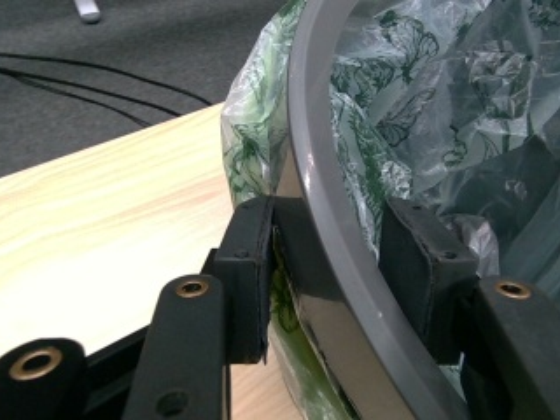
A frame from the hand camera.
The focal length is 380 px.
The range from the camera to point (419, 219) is 0.087 m.
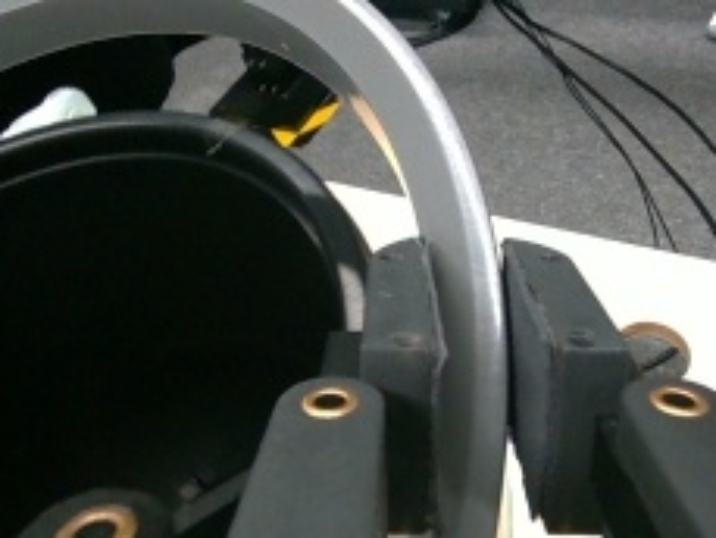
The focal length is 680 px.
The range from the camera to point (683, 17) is 1.585 m.
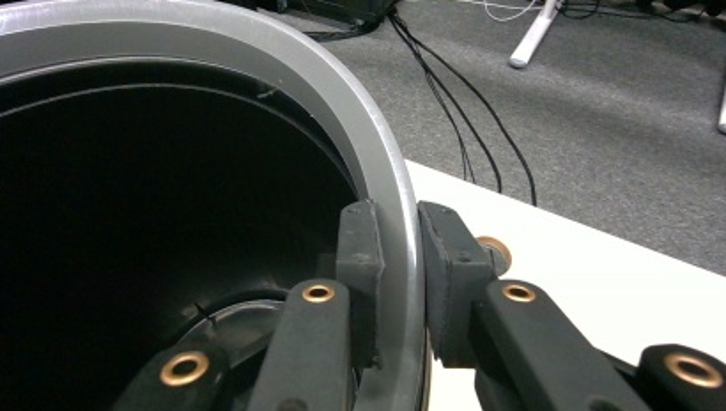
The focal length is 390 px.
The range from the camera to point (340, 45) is 1.674 m.
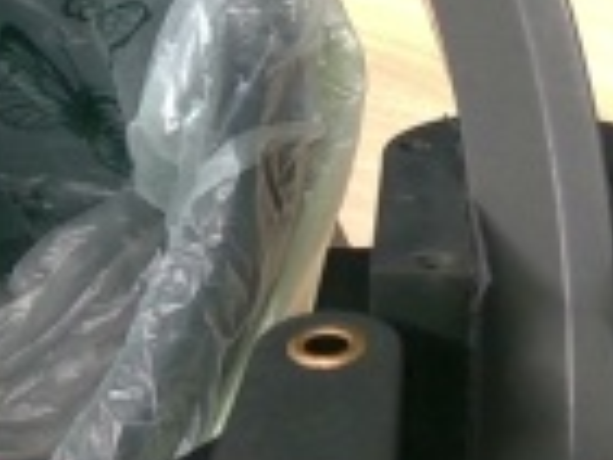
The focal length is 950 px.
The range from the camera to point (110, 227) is 0.329 m.
